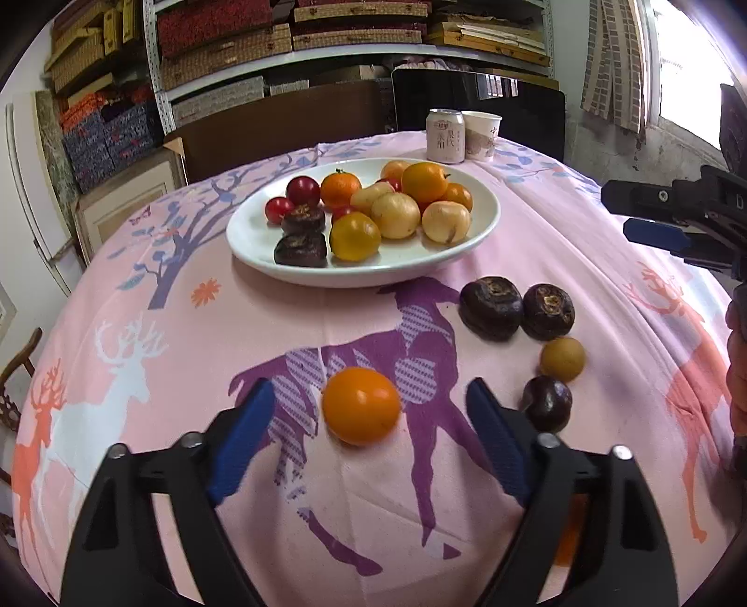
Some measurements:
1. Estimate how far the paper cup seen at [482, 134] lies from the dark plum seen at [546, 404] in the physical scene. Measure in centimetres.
Roughly 44.0 centimetres.
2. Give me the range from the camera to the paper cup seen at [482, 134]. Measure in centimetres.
38.4 centimetres or so.
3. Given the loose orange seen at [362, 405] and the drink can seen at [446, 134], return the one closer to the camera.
The loose orange, I think.
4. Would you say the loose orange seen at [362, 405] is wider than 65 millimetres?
No
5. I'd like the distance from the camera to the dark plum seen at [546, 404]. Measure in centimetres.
The depth is 11.3 centimetres.
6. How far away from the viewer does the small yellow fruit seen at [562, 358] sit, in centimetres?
Depth: 13.0 centimetres.
